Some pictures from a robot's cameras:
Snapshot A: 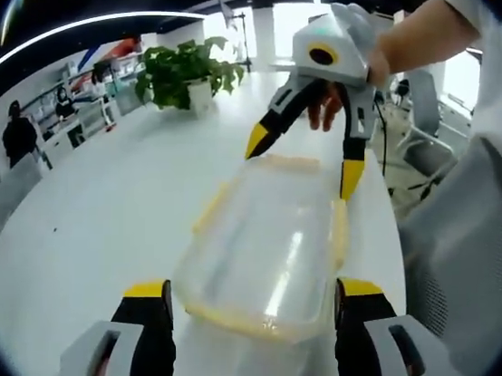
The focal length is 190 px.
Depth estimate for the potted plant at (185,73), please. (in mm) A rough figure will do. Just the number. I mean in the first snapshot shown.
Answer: 491
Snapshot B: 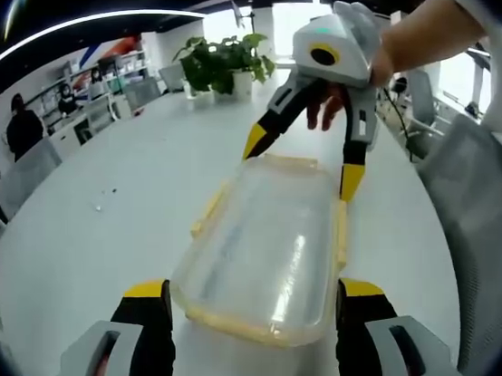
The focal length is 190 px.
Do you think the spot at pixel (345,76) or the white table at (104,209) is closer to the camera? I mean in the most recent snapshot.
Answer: spot at pixel (345,76)
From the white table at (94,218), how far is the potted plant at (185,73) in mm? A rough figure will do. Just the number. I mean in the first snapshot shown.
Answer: 473
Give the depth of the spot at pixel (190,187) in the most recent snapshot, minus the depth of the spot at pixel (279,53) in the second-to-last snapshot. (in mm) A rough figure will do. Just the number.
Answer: -3810
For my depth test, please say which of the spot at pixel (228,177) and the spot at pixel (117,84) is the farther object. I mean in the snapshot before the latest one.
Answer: spot at pixel (117,84)
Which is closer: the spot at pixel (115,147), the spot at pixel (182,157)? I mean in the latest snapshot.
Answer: spot at pixel (182,157)
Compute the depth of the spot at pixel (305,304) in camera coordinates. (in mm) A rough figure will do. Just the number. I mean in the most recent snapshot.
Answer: 134
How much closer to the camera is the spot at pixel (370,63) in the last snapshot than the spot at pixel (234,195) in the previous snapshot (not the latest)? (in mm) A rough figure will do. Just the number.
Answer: 99
